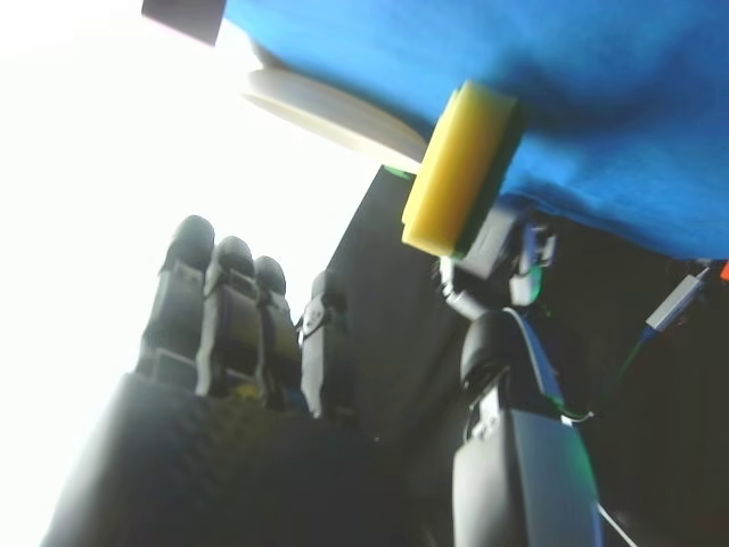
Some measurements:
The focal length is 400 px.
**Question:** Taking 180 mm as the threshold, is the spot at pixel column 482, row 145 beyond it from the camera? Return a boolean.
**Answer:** False

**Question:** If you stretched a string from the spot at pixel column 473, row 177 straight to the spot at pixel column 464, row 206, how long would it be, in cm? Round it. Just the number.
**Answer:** 1

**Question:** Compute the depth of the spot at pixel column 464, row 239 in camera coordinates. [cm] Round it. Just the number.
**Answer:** 16

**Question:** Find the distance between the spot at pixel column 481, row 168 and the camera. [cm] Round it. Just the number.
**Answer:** 15

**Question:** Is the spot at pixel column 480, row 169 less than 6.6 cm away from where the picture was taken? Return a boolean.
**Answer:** False

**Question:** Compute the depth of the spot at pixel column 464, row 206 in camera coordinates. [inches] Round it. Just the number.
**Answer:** 6

